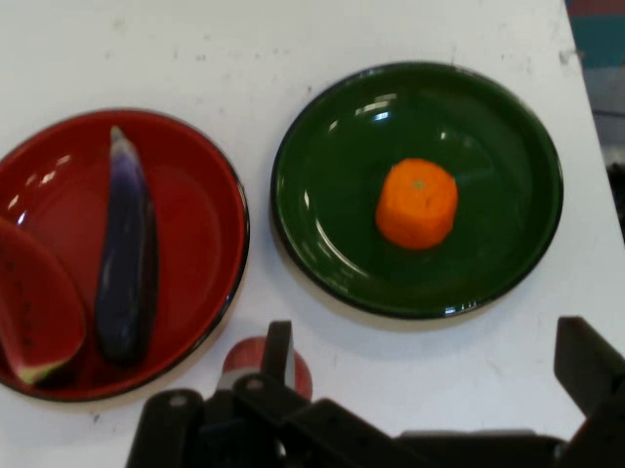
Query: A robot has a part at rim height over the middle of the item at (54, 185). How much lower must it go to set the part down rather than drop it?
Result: ~34 mm
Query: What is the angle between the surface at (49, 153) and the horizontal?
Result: ~64 deg
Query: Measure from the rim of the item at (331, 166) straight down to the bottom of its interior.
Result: ~28 mm
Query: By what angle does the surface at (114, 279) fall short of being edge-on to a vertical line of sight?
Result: ~88 deg
